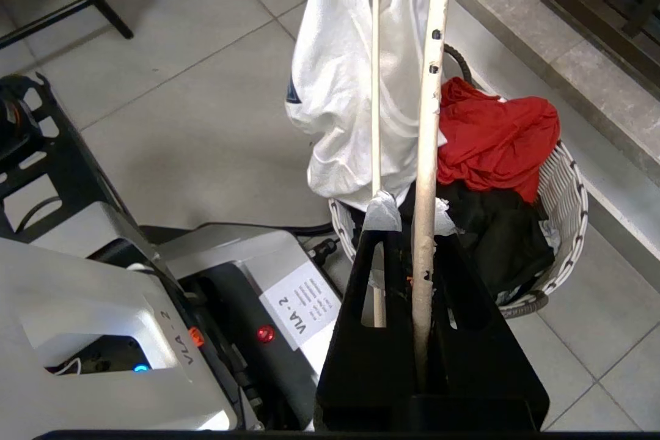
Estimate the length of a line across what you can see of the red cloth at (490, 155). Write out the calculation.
Physical size ≈ 13.3 cm
Edges: (483, 190), (502, 103)
Size in pixels = √((502 − 483)² + (190 − 103)²) = 89 px
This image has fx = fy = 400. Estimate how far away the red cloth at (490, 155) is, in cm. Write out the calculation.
Distance from the camera = focal length × physical size / size in pixels = 400 × 13.3 / 89 = 59.8 cm
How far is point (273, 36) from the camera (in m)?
1.131
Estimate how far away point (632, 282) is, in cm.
83.3
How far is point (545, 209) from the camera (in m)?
0.666
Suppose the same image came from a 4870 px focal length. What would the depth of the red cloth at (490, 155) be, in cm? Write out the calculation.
Distance from the camera = focal length × physical size / size in pixels = 4870 × 13.3 / 89 = 727.8 cm
